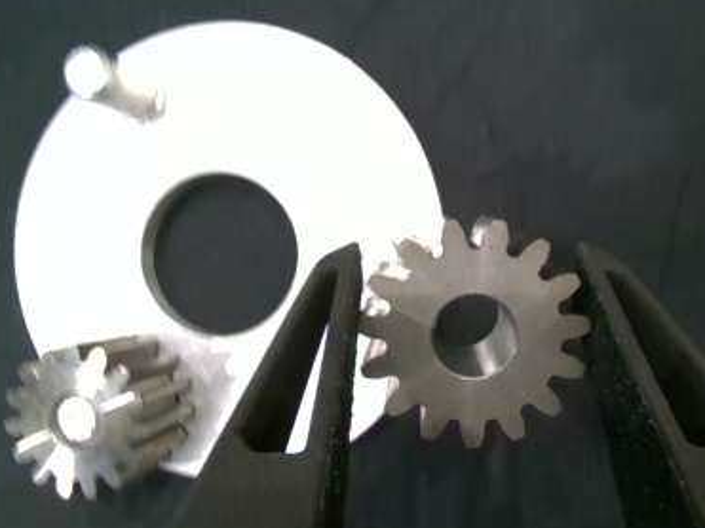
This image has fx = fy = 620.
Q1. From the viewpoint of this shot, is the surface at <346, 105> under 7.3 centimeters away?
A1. no

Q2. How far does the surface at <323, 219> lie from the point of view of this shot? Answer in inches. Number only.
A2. 7.2

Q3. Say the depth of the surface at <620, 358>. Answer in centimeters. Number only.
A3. 8.9

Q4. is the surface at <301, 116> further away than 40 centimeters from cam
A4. no

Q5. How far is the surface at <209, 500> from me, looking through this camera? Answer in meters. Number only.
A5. 0.071

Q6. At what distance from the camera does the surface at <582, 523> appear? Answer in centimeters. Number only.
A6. 17.4

